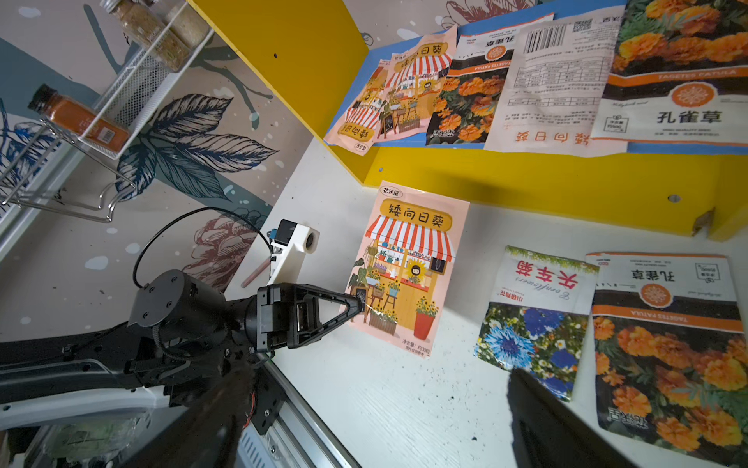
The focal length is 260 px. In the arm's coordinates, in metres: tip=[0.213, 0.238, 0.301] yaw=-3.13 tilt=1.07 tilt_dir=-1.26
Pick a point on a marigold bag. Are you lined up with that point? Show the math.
Marigold bag: at (663, 344)
Where the gripper would land if lowered vertically: (493, 393)
Offset right in the picture ≈ 0.169 m
Offset up in the picture ≈ 0.039 m
Picture right, in the arm's axes = (cos(yaw), sin(yaw)) = (cos(-3.13), sin(-3.13)) = (-1.000, -0.012)
Picture up, in the arm's axes = (-sin(yaw), cos(yaw)) = (0.012, -1.000)
Move = offset right * picture right + offset up * picture up = 0.169 * (-1.000, -0.012) + 0.039 * (0.012, -1.000) = (-0.169, -0.041) m
Target = tip + move = (0.213, 0.238) + (-0.169, -0.041) = (0.044, 0.197) m
Distance to move = sqrt((-0.169)^2 + (-0.041)^2) = 0.174 m
Lined up (within 0.02 m)? 0.174 >= 0.02, so no
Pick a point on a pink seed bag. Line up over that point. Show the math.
Pink seed bag: at (408, 268)
Where the gripper would land if lowered vertically: (493, 393)
Offset right in the picture ≈ -0.052 m
Offset up in the picture ≈ 0.116 m
Picture right, in the arm's axes = (cos(yaw), sin(yaw)) = (cos(-3.13), sin(-3.13)) = (-1.000, -0.012)
Picture up, in the arm's axes = (-sin(yaw), cos(yaw)) = (0.012, -1.000)
Move = offset right * picture right + offset up * picture up = -0.052 * (-1.000, -0.012) + 0.116 * (0.012, -1.000) = (0.053, -0.115) m
Target = tip + move = (0.213, 0.238) + (0.053, -0.115) = (0.266, 0.123) m
Distance to move = sqrt(0.053^2 + (-0.115)^2) = 0.127 m
Lined up before moving (within 0.02 m)? 0.127 >= 0.02, so no
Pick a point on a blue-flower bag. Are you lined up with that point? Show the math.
Blue-flower bag: at (534, 316)
Where the gripper would land if lowered vertically: (493, 393)
Offset right in the picture ≈ 0.065 m
Offset up in the picture ≈ 0.076 m
Picture right, in the arm's axes = (cos(yaw), sin(yaw)) = (cos(-3.13), sin(-3.13)) = (-1.000, -0.012)
Picture up, in the arm's axes = (-sin(yaw), cos(yaw)) = (0.012, -1.000)
Move = offset right * picture right + offset up * picture up = 0.065 * (-1.000, -0.012) + 0.076 * (0.012, -1.000) = (-0.064, -0.077) m
Target = tip + move = (0.213, 0.238) + (-0.064, -0.077) = (0.149, 0.161) m
Distance to move = sqrt((-0.064)^2 + (-0.077)^2) = 0.100 m
Lined up (within 0.02 m)? 0.100 >= 0.02, so no
